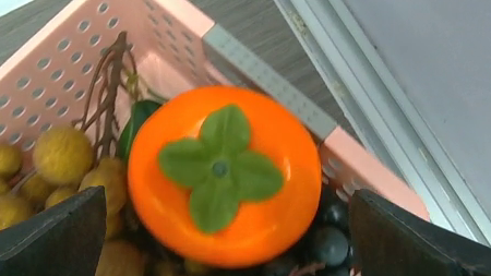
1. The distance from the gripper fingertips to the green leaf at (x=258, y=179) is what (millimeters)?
22
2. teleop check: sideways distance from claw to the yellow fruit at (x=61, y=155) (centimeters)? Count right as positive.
-7.3
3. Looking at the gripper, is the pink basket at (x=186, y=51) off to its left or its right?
left
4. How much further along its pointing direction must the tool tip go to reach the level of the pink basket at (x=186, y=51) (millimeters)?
115
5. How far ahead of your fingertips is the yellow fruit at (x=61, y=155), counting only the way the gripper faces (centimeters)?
3.6
